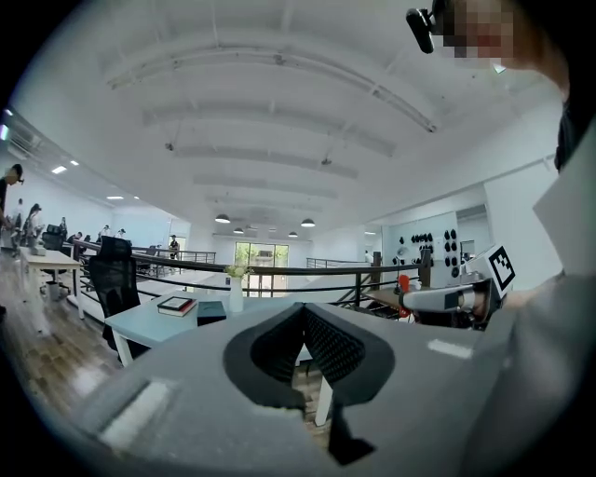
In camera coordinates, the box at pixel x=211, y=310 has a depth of 0.653 m.
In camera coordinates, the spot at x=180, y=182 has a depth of 3.605 m.
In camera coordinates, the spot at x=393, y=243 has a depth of 4.901 m.
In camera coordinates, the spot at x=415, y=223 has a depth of 4.079 m.
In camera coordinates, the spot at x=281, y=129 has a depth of 2.639 m.
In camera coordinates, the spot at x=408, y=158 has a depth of 2.779 m.
